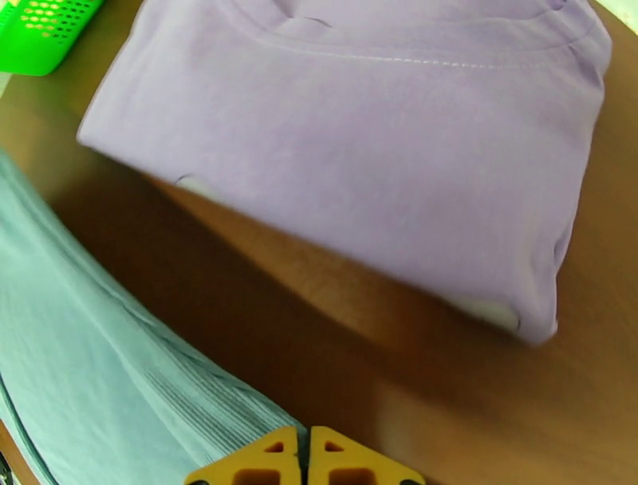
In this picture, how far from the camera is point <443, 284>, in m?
From where the picture was taken, point <443, 284> is about 0.094 metres away.
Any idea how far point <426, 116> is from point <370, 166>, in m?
In the real scene, point <426, 116> and point <370, 166> are separated by 0.024 metres, point to point.
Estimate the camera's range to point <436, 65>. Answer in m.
From the lens, point <436, 65> is about 0.087 metres away.
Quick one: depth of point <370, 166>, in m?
From the viewpoint of this photo, point <370, 166> is 0.093 metres away.
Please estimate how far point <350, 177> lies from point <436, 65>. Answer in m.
From point <350, 177> to point <436, 65> it is 0.050 metres.
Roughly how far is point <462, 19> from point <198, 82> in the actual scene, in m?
The distance separating point <462, 19> and point <198, 82> is roughly 0.104 metres.
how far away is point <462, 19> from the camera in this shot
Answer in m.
Point <462, 19> appears at a camera distance of 0.085 metres.
